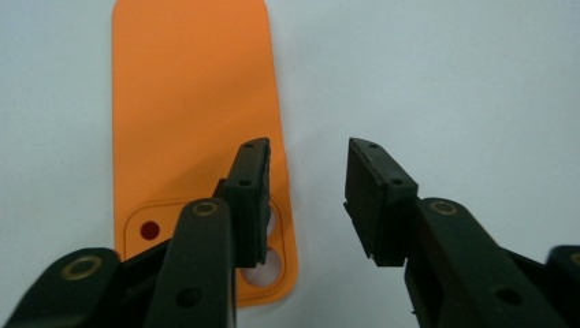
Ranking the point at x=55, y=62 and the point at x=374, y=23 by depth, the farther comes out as the point at x=374, y=23.
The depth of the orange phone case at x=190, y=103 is 138 mm.
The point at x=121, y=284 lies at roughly 59 mm from the camera.
